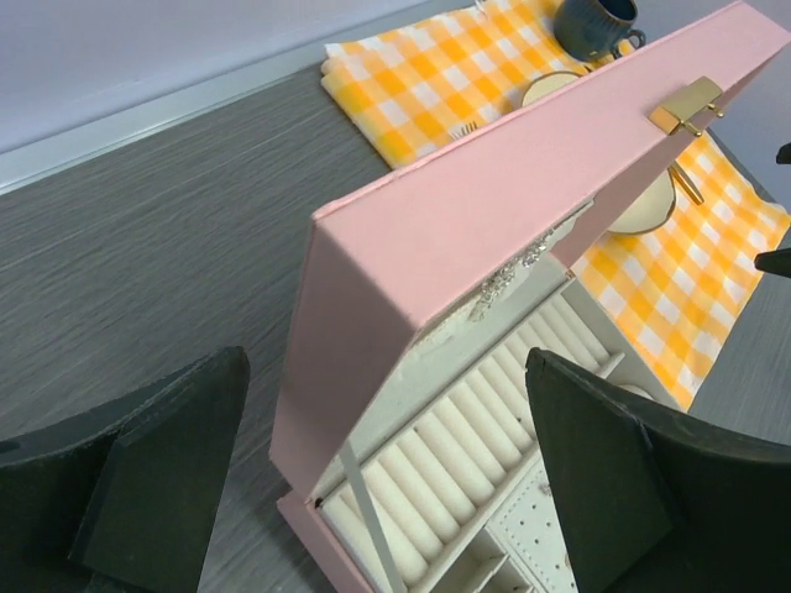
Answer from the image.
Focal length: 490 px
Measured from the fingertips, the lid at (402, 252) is 7 cm away.
